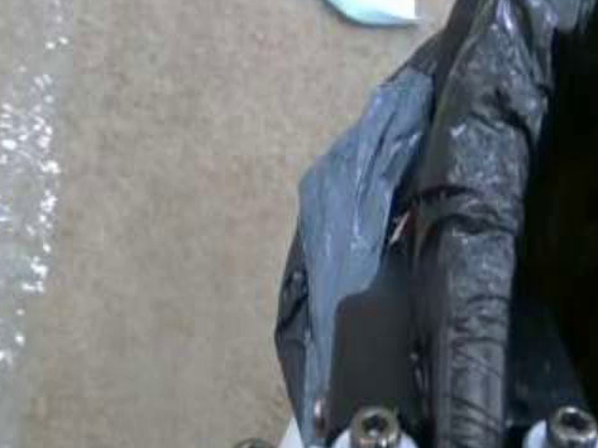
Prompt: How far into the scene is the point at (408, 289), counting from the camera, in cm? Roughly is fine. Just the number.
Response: 12

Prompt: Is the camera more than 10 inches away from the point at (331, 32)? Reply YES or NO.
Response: YES.

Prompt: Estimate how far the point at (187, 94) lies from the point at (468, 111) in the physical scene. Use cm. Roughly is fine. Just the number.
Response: 51

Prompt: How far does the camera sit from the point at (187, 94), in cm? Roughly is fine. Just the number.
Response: 59

